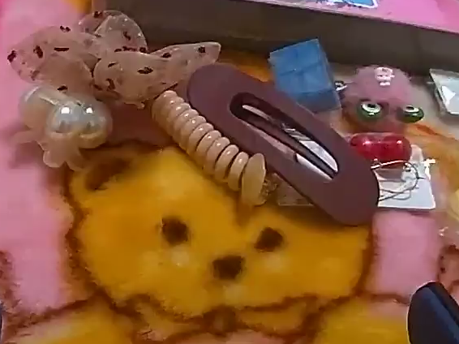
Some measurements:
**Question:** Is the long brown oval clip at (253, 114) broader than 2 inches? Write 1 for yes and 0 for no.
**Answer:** 0

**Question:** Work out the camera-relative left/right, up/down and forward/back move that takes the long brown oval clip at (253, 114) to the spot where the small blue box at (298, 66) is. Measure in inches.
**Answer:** Right 1.1 inches, up 1.1 inches, forward 0.9 inches

